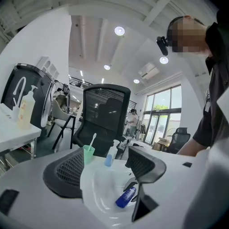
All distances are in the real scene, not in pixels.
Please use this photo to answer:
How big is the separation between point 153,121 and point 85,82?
6845 mm

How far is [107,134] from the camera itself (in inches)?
20.90

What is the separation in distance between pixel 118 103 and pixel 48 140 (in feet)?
4.580

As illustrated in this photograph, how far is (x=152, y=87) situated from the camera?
202.24 inches

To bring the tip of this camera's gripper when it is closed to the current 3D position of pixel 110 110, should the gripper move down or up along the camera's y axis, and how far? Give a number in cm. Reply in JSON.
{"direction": "up", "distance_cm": 8.5}

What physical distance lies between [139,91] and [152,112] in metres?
2.385

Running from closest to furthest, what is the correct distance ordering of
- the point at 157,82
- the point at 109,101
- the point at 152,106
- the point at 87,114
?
the point at 109,101
the point at 87,114
the point at 157,82
the point at 152,106

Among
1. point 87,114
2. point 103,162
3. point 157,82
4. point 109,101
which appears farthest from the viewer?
point 157,82

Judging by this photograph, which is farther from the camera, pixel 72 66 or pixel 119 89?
pixel 72 66

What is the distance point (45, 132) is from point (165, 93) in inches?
253.75

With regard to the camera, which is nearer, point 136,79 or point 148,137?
point 148,137

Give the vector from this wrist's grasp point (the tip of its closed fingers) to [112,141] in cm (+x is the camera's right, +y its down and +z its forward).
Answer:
(-0.4, 15.7, 39.6)

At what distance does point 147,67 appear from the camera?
398.1 centimetres

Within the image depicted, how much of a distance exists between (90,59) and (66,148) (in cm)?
688.3

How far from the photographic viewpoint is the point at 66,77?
269.7 centimetres

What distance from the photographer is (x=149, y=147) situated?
3.813 meters

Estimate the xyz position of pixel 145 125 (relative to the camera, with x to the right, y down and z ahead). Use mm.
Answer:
(2560, 926, 5346)

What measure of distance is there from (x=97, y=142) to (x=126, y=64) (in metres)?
6.126

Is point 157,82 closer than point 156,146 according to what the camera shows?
No

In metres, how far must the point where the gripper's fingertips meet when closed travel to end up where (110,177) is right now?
0.290

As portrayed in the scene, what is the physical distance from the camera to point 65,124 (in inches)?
33.55

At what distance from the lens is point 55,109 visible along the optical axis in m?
0.788

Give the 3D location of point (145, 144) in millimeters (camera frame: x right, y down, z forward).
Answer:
(2208, 2064, 4376)

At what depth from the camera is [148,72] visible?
4.232 m

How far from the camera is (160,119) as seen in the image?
430.0 centimetres

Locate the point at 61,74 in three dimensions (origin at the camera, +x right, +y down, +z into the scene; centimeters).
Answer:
(-225.0, -179.0, 218.3)

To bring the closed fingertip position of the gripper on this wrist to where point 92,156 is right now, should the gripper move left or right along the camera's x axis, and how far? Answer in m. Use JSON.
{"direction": "left", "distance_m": 0.128}
